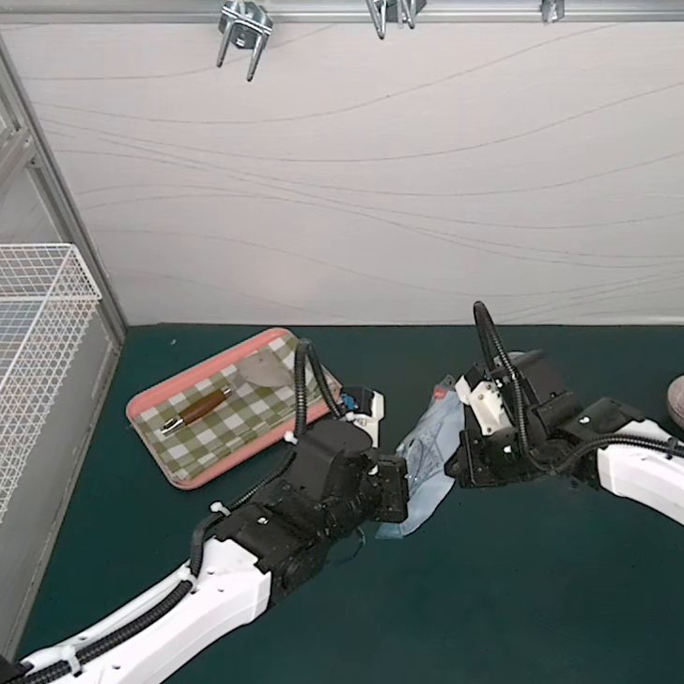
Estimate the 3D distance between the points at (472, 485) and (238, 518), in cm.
27.7
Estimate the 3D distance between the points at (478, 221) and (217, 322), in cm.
50.3
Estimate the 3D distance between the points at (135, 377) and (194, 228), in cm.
28.5
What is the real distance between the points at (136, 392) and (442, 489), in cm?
57.0
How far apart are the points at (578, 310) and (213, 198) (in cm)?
64.4
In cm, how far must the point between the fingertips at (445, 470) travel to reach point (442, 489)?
2.7
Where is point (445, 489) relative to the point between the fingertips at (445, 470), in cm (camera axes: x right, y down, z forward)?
-0.1, 2.2, -2.4
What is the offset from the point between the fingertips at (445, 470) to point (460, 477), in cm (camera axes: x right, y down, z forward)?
1.4, -0.2, -9.5
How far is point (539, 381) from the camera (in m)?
0.699
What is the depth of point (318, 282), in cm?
119.7
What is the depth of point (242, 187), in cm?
104.4
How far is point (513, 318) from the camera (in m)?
1.245
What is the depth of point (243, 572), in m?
0.552
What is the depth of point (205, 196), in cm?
104.4
